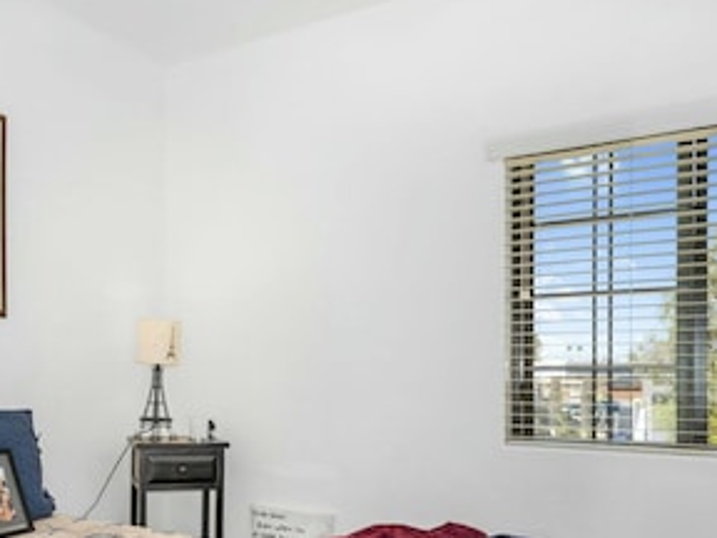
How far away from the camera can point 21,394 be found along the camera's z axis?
3.19 meters

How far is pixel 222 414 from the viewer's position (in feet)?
12.8

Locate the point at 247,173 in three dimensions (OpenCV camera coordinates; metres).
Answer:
(-0.59, -0.49, 4.02)

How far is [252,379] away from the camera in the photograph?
3860 millimetres

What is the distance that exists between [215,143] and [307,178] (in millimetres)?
611

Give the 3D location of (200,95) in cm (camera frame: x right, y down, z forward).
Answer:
(-87, -93, 421)

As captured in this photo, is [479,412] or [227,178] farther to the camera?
[227,178]

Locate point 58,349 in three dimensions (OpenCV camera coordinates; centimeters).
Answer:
(-141, 37, 342)

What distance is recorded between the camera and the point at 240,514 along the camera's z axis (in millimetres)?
3803

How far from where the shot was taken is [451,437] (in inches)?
133

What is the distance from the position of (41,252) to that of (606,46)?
249cm

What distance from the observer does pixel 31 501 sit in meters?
2.82

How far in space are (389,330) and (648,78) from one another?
138 cm

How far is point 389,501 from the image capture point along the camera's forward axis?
346cm

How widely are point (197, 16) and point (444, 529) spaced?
101 inches

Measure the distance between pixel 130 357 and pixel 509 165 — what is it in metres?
2.02

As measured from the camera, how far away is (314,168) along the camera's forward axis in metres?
3.86

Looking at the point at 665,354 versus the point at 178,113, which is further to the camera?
the point at 178,113

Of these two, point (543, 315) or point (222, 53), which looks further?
point (222, 53)

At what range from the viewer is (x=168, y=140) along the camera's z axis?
4.26m

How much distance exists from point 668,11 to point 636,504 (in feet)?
6.00
